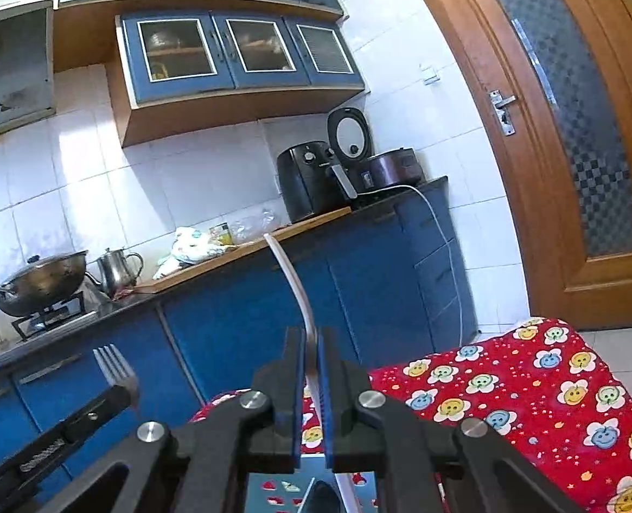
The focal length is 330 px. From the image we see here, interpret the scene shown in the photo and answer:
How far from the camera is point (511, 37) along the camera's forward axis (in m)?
0.89

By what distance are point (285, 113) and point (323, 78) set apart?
0.26 metres

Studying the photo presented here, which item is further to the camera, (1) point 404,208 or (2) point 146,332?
(1) point 404,208

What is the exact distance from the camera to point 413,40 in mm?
1209

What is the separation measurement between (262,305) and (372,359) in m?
0.44

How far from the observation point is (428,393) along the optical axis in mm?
355

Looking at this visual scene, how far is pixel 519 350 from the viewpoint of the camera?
353 millimetres

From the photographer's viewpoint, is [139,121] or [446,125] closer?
[139,121]

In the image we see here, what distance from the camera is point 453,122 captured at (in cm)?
125.1

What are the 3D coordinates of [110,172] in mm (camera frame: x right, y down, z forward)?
(-755, -307, 1032)

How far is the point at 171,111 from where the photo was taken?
0.96m

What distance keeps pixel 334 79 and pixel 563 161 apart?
1.03m

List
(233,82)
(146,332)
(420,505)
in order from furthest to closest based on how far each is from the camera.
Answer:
(233,82)
(146,332)
(420,505)

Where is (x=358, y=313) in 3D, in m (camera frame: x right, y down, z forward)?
(0.131, 0.174, 0.999)

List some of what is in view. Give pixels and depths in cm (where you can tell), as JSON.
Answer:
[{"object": "red smiley-flower cloth", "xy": [550, 395], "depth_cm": 25.5}, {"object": "white plastic fork", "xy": [290, 275]}]

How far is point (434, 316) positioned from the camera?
49.34 inches

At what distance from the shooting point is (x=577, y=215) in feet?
3.17

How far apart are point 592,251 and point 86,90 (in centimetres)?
208.2
